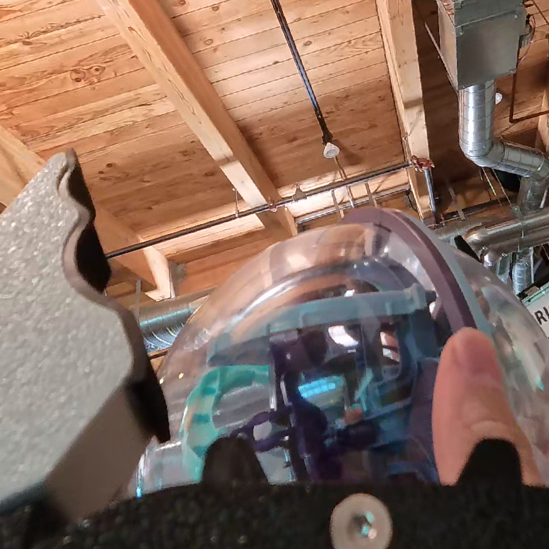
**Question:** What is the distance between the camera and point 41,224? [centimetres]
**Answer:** 10.5cm.

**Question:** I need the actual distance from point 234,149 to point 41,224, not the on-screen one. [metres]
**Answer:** 3.293m.

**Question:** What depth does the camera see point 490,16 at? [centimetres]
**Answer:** 190.4cm.

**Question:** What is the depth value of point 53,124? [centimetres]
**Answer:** 333.8cm.

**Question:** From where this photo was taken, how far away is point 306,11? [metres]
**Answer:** 2.717m.

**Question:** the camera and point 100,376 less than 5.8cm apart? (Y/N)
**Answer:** N.

